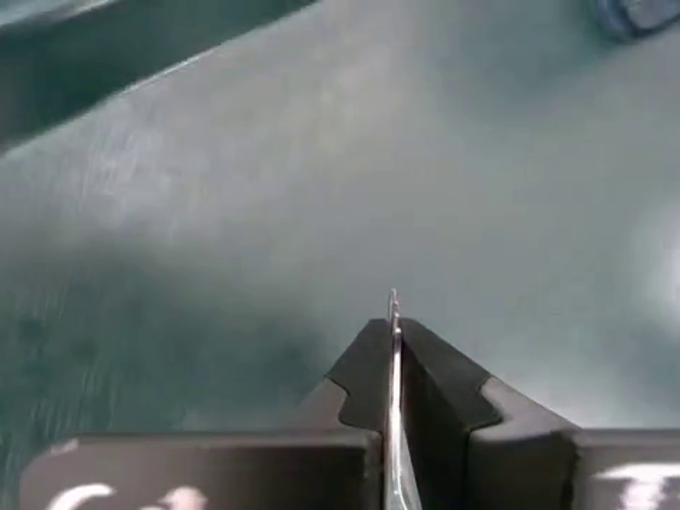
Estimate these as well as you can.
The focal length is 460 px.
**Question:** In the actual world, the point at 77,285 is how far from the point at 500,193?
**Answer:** Just about 14.4 cm.

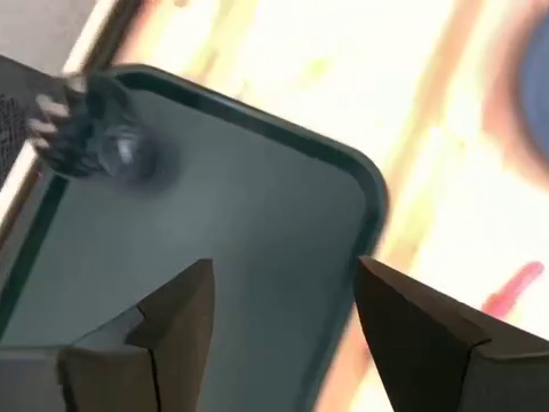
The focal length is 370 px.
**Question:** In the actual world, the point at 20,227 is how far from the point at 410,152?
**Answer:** Just about 43.0 cm.

